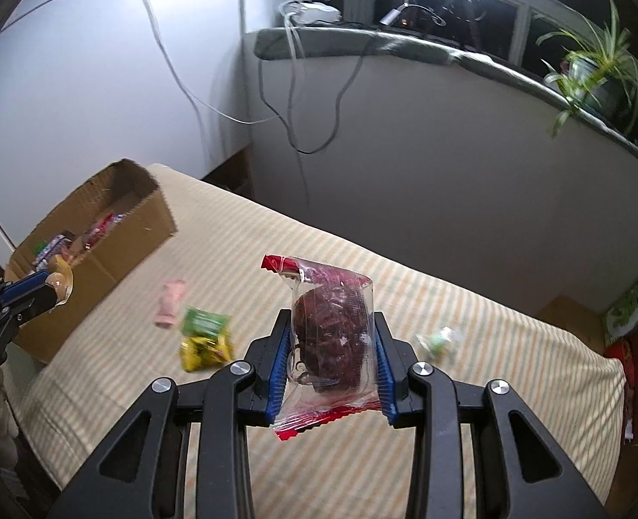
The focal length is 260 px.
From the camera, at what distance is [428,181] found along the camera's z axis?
0.512m

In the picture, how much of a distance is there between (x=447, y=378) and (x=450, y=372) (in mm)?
143

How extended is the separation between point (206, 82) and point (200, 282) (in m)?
0.475

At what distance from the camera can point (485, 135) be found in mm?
378

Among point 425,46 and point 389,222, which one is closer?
point 425,46

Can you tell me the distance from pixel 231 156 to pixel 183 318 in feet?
1.811

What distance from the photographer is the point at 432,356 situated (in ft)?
0.638

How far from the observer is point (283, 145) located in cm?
62.7

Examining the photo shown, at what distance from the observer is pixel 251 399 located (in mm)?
70

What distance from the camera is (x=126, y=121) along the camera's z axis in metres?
0.333

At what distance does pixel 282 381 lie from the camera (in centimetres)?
8.3

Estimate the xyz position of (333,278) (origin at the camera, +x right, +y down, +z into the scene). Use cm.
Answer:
(0.6, 0.7, 10.6)

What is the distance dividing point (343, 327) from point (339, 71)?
518mm

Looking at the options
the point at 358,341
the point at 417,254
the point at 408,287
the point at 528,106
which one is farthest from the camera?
the point at 417,254

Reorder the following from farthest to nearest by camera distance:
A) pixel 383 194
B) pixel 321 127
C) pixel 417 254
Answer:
pixel 417 254 > pixel 383 194 > pixel 321 127

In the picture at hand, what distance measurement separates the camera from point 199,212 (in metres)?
0.303

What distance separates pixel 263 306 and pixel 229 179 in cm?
62.2

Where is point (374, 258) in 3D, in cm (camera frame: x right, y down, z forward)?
(5.5, -0.1, 26.1)

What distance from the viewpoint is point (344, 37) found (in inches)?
14.44

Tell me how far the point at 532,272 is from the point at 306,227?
1.961 ft

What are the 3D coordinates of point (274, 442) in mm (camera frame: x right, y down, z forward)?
(-33, 133, 156)

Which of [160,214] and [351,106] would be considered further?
[351,106]

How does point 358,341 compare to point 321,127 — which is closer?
point 358,341
